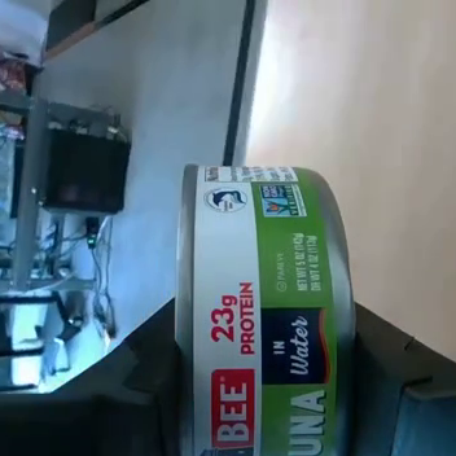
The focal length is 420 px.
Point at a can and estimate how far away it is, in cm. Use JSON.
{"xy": [264, 316], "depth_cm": 7.4}
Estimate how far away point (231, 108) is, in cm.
193.4
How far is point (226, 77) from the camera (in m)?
1.974
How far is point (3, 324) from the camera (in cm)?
349.2
